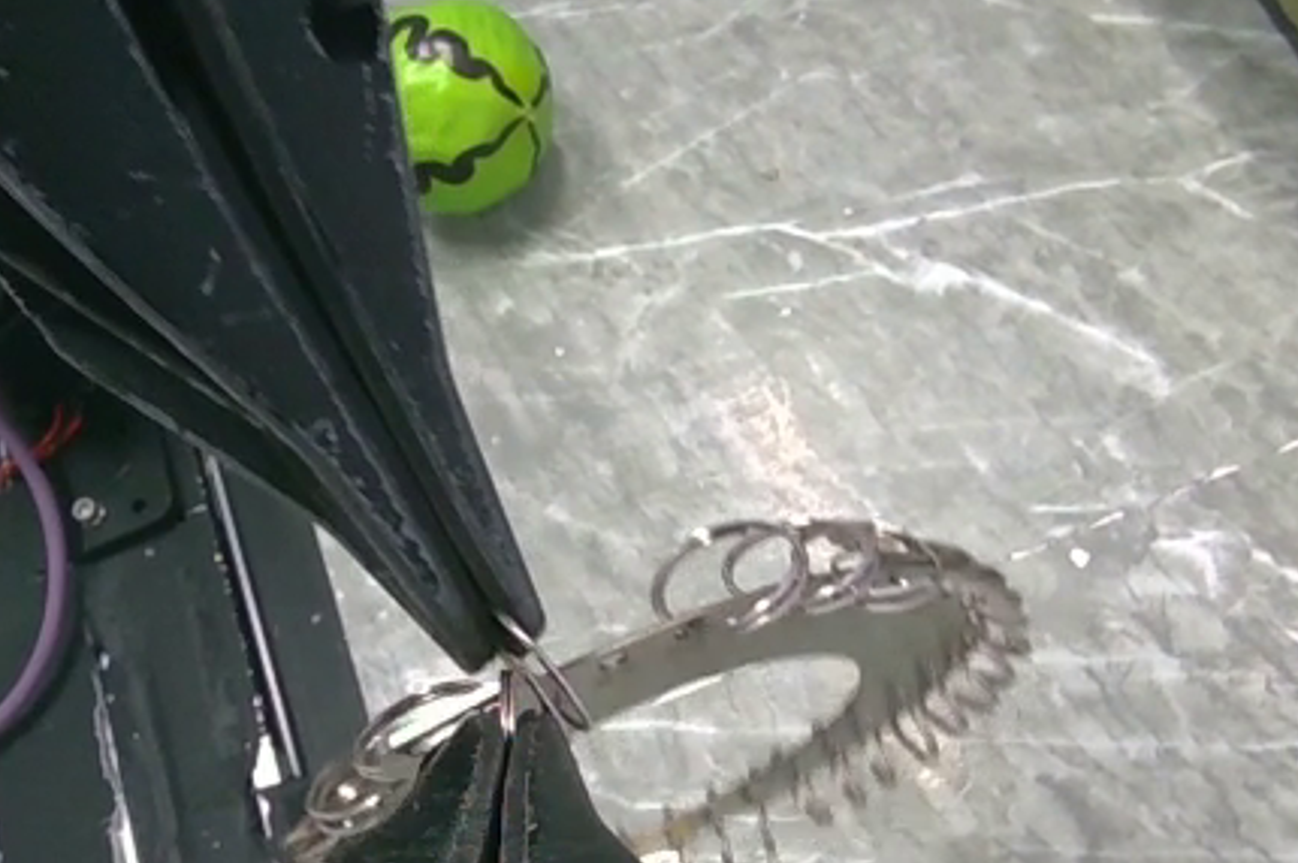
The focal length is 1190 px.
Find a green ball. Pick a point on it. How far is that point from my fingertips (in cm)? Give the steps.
Where the fingertips would meet: pixel (508, 739), depth ≈ 14.9 cm
Green ball: pixel (472, 70), depth ≈ 44.1 cm
Forward = object depth - fingertip depth = 44.1 - 14.9 = 29.2 cm
Right of the fingertips ≈ -2.4 cm
Down from the fingertips ≈ -21.3 cm
Total distance = sqrt(forward^2 + right^2 + down^2) = sqrt(29.2^2 + (-2.4)^2 + (-21.3)^2) = 36.2 cm
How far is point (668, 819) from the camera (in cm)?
40.6
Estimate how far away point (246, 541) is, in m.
0.485
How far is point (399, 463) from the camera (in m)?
0.136
